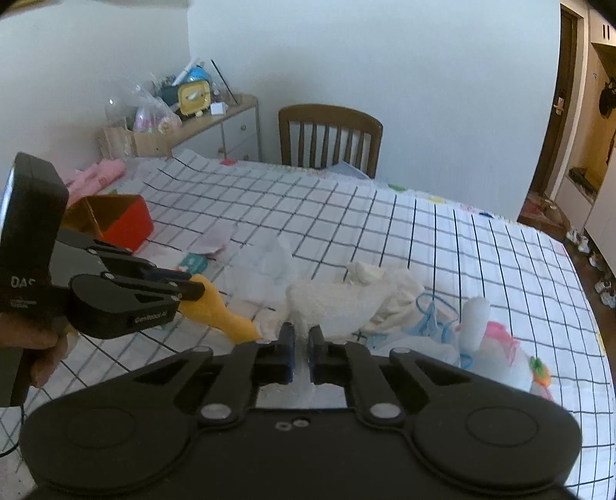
Prompt: what is distance of the point at (367, 124) to the camera
Reply in plain English.
Response: It's 93.8 centimetres away.

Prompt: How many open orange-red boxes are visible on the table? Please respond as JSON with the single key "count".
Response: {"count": 1}

Prompt: What's the z-distance of the point at (215, 307) from the camera? Reply in plain English.
Response: 28.7 centimetres from the camera.

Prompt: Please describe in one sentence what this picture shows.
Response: The picture shows a table with a white grid-patterned cloth, cluttered with white bags and other items, with black gripper equipment in the foreground and a wooden chair on the far side.

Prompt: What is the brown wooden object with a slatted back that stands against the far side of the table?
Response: It is a chair.

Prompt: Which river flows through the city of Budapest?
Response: The Danube

